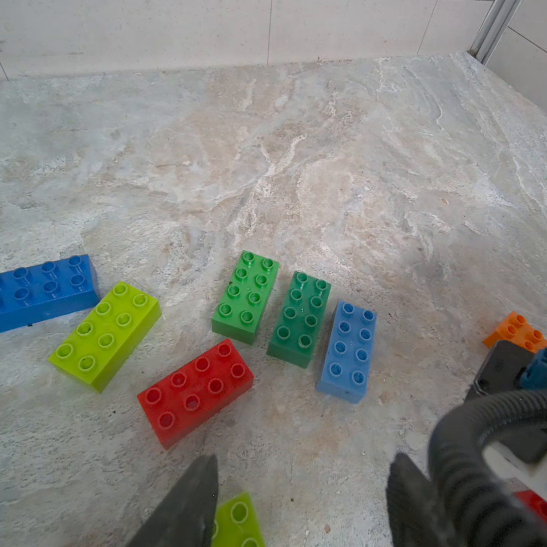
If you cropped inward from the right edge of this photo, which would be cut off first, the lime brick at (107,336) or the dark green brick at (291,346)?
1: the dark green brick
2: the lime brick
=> 1: the dark green brick
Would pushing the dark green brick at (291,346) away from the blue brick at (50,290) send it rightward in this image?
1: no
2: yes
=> 2: yes
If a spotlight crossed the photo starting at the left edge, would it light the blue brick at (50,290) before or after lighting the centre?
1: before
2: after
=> 1: before
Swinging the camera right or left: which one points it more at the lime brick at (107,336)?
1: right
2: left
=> 2: left
